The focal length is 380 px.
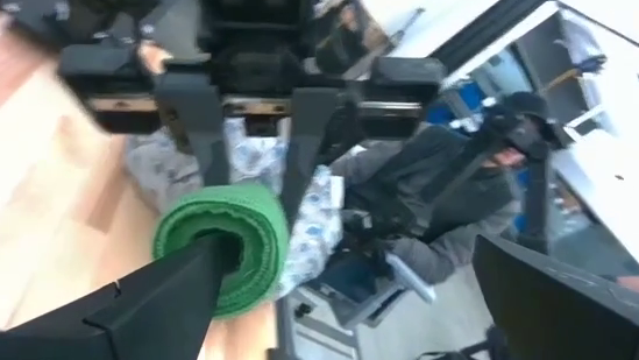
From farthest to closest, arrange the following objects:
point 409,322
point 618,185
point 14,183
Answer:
point 618,185
point 409,322
point 14,183

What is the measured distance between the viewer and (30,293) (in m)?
0.29

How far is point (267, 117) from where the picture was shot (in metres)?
0.20

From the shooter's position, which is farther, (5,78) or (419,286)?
(419,286)

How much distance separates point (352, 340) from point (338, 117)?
2395 millimetres

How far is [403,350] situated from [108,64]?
3.00 m

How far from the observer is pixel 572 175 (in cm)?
484.9

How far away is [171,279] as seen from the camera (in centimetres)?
7.7

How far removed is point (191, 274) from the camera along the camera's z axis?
0.09 m

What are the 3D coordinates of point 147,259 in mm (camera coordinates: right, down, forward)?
(-184, 85, 399)

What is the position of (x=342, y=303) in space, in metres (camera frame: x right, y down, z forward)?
(0.085, 0.450, 1.365)

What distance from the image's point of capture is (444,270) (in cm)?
126.5

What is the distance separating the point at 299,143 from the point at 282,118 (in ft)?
0.09

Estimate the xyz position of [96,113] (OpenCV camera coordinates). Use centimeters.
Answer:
(-11.9, -3.5, 20.0)

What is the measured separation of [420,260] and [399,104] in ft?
3.71

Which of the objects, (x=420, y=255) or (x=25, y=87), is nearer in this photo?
(x=25, y=87)

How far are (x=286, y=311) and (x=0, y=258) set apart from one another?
335 mm

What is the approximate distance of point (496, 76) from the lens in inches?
202.97

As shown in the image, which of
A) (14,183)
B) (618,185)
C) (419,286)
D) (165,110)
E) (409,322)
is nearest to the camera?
(165,110)

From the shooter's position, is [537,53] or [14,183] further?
[537,53]

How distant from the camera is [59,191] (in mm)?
364

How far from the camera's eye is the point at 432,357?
8.724 ft

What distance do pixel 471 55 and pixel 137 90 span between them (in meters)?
0.48
